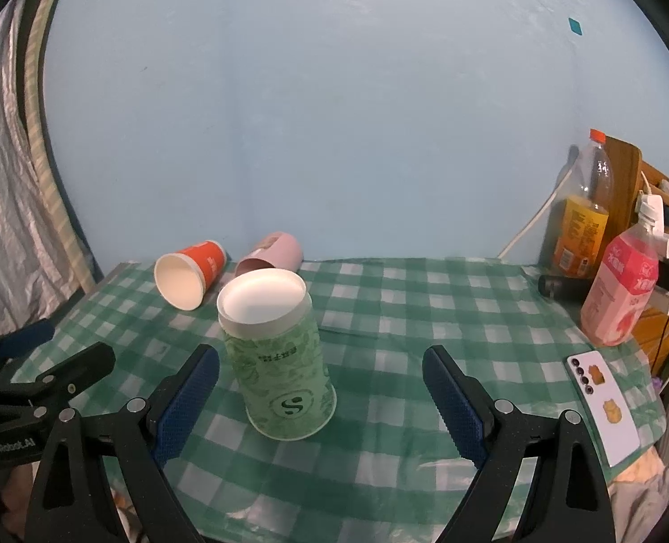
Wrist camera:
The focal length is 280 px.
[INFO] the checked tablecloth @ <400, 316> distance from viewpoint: 34.2 cm.
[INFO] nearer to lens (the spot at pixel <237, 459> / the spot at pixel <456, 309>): The spot at pixel <237, 459>.
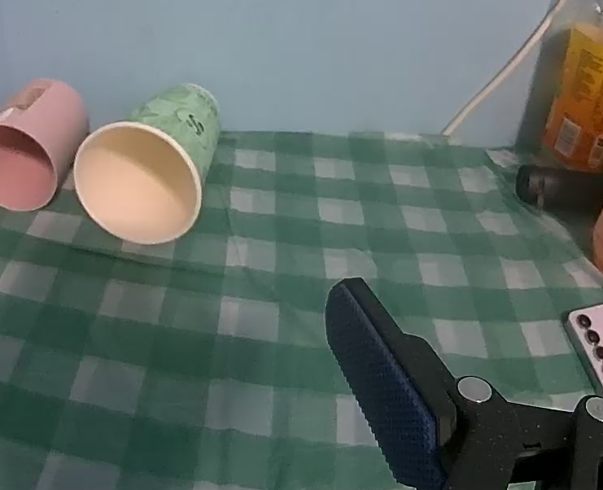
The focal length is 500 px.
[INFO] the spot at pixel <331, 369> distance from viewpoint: 28.0 cm.
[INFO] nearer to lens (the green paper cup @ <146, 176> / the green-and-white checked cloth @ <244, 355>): The green-and-white checked cloth.
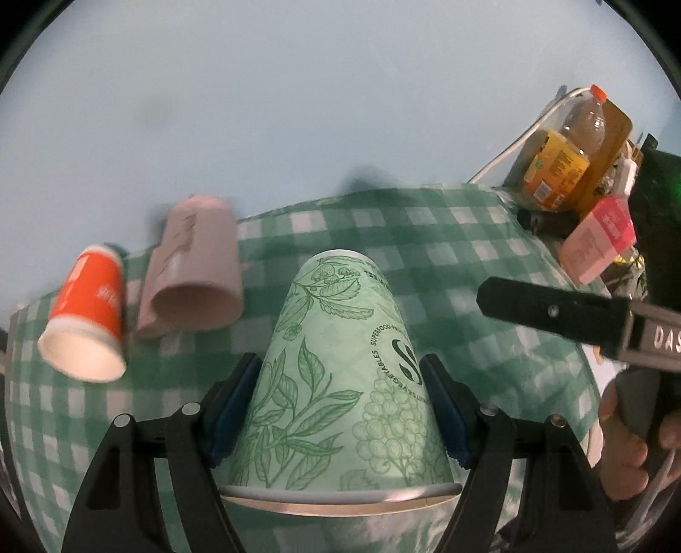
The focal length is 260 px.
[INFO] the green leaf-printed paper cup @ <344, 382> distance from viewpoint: 7.3 cm.
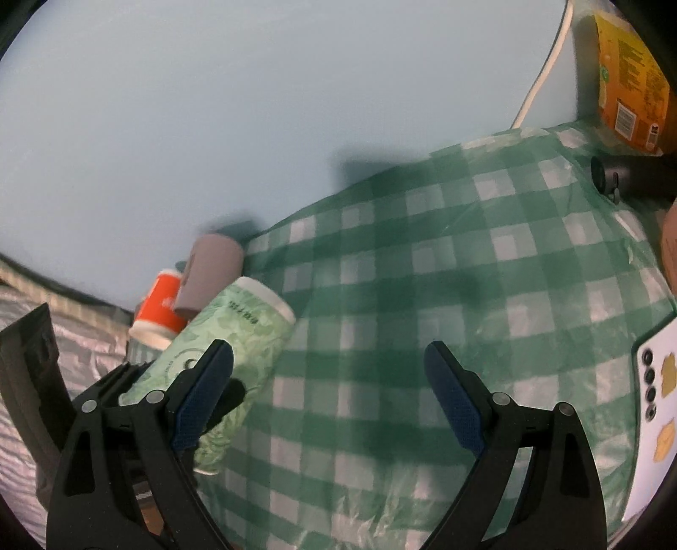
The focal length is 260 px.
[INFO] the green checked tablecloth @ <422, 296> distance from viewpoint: 19.4 cm.
